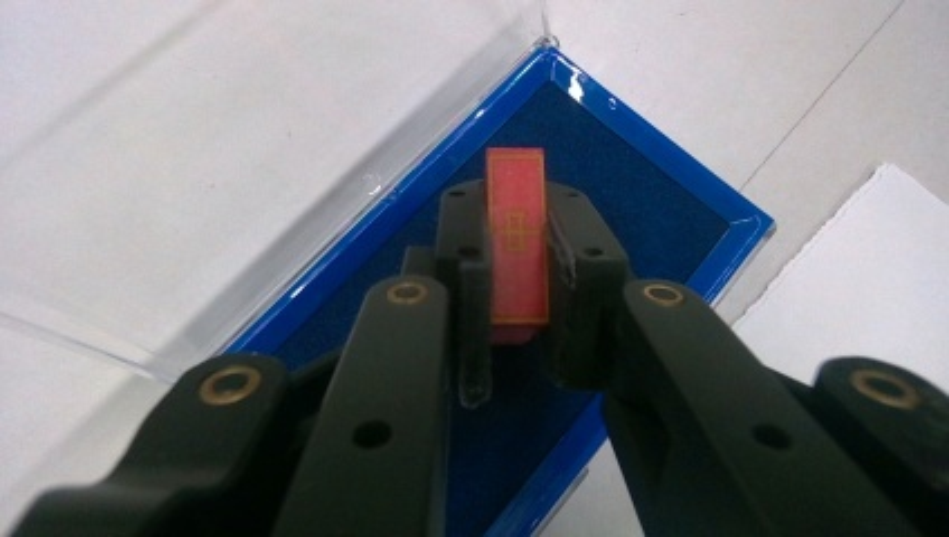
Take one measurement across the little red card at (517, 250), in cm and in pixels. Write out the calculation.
Physical span ≈ 4.2 cm
Edges: (513, 147), (522, 342)
Span in pixels = sqrt((522 - 513)^2 + (342 - 147)^2) = 195 px
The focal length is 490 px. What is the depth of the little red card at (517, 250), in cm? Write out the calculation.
Distance = focal length * physical span / span in pixels = 490 * 4.2 / 195 = 10.6 cm
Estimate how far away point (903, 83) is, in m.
0.163
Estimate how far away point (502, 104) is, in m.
0.136
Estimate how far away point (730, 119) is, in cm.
15.7
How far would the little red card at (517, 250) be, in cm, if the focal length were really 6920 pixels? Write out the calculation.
Distance = focal length * physical span / span in pixels = 6920 * 4.2 / 195 = 149.0 cm
